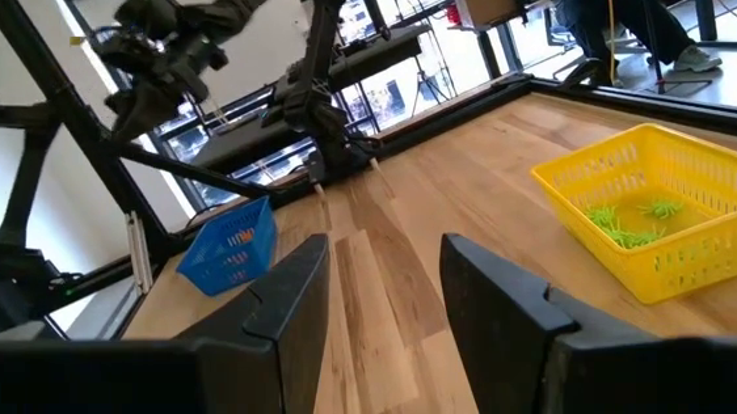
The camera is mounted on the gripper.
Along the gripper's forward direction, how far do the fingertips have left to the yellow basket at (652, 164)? 259 mm from the fingertips.
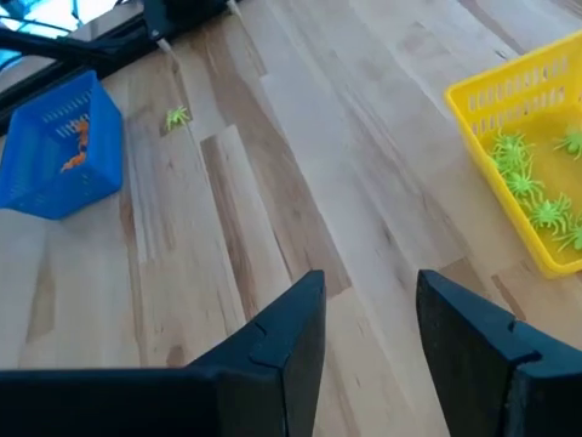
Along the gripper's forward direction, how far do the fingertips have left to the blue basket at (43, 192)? 270 mm from the fingertips.
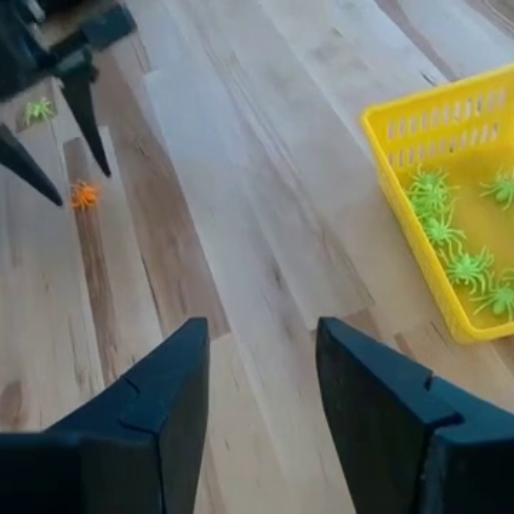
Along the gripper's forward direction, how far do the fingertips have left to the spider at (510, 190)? 194 mm from the fingertips.
